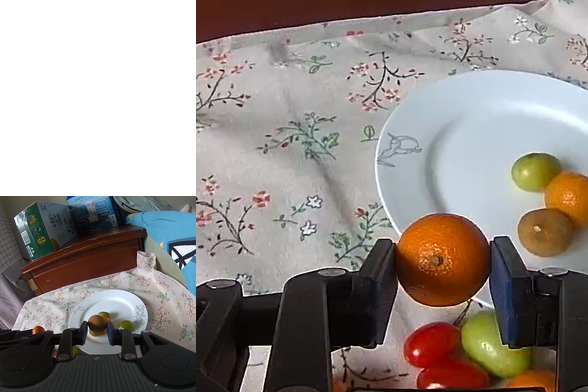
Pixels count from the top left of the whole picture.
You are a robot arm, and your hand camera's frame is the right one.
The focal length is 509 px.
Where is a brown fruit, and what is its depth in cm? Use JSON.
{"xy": [546, 232], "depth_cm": 25.3}
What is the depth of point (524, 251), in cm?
26.7
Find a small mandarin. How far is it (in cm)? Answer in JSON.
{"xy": [573, 200], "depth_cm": 26.7}
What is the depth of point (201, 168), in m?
0.276
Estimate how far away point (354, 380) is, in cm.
20.2
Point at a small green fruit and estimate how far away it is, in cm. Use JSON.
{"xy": [536, 170], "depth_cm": 28.9}
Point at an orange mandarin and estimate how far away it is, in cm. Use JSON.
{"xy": [441, 269], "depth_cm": 13.8}
